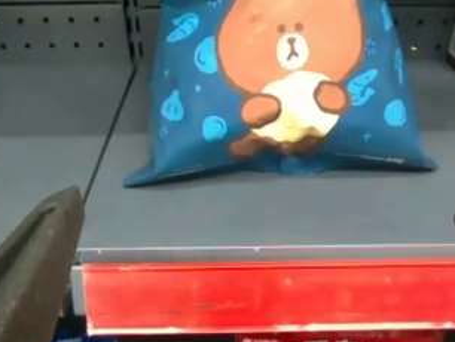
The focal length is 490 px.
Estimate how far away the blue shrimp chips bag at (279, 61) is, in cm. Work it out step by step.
Real span ≈ 15.0 cm
Edges: (153, 68), (401, 56)
Span in the image = √((401 - 153)² + (68 - 56)²) = 248 px
Depth = focal length · real span / span in the image = 490 · 15.0 / 248 = 29.6 cm
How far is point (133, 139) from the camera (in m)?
0.36
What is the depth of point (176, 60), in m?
0.28
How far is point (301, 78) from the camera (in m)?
0.27
